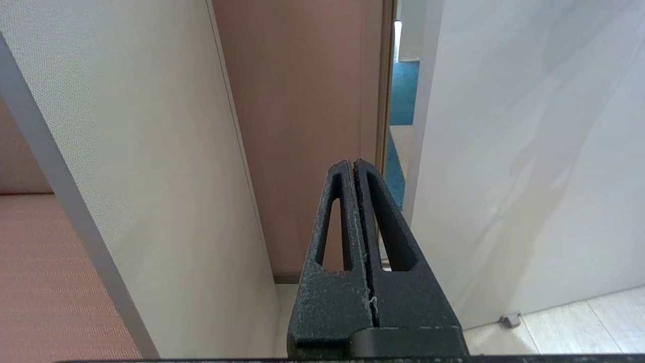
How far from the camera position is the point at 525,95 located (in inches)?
22.47

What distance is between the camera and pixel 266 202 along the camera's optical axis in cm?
86.5

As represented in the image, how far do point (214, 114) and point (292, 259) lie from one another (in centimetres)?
54.9

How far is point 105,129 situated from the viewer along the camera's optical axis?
0.942 ft

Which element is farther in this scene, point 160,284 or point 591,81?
point 591,81

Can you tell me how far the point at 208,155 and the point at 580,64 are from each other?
650 millimetres

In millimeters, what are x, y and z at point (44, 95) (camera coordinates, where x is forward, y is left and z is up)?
(228, 196, 63)

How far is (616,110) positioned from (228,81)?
76.7cm

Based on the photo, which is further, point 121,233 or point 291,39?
point 291,39

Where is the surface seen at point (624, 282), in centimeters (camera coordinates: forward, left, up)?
(90.3, -84.0, -26.9)

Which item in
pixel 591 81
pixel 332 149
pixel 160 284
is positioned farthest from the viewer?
pixel 332 149

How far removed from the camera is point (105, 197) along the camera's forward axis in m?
0.281

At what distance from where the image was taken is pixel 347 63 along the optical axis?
0.699 meters

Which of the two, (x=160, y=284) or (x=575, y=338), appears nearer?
(x=160, y=284)

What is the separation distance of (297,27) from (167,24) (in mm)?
300

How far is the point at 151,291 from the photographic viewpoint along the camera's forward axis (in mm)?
335

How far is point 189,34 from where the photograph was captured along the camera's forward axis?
49.0 cm

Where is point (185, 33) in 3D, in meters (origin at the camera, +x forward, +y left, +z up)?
(0.473, 0.200, 0.222)

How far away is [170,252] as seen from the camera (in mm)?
379

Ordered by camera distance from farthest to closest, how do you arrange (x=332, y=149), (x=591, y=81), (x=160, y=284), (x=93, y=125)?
(x=332, y=149) → (x=591, y=81) → (x=160, y=284) → (x=93, y=125)

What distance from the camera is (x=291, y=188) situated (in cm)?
84.9

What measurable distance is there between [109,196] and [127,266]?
0.068 meters

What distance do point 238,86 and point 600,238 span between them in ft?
3.104
